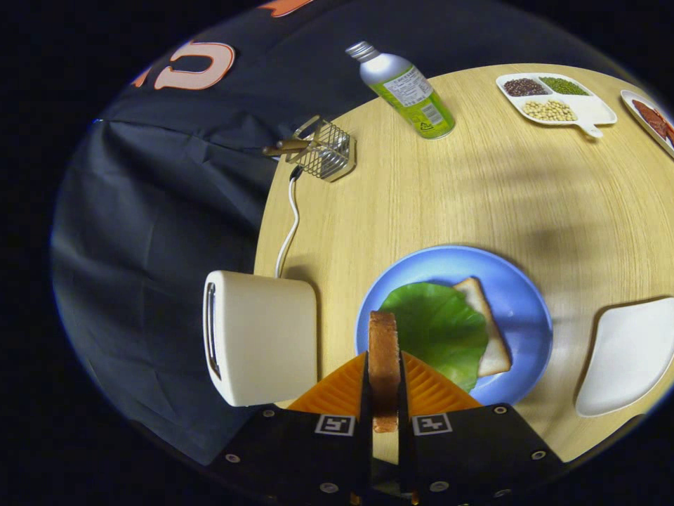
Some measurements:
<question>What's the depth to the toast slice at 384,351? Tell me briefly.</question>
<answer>I'd estimate 107 mm.</answer>
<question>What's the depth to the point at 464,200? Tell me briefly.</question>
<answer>I'd estimate 226 mm.</answer>
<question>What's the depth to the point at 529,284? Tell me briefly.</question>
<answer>I'd estimate 133 mm.</answer>
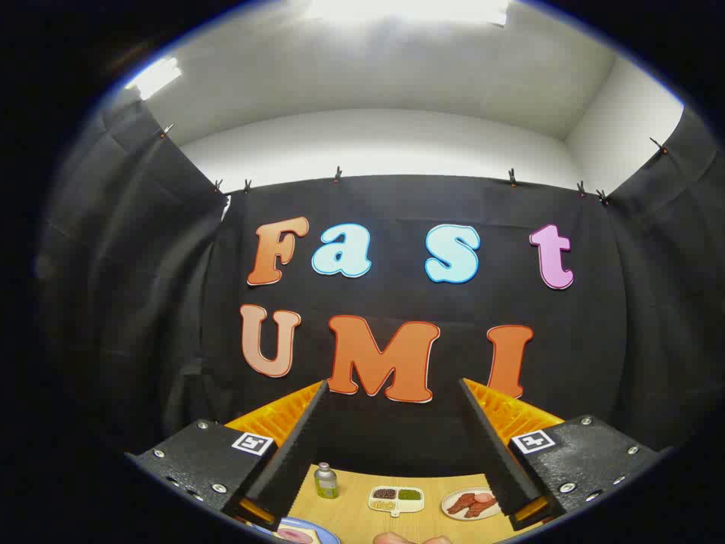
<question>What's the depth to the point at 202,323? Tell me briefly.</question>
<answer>I'd estimate 983 mm.</answer>
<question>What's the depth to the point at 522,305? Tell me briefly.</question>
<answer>I'd estimate 636 mm.</answer>
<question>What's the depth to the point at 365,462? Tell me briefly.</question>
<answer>I'd estimate 604 mm.</answer>
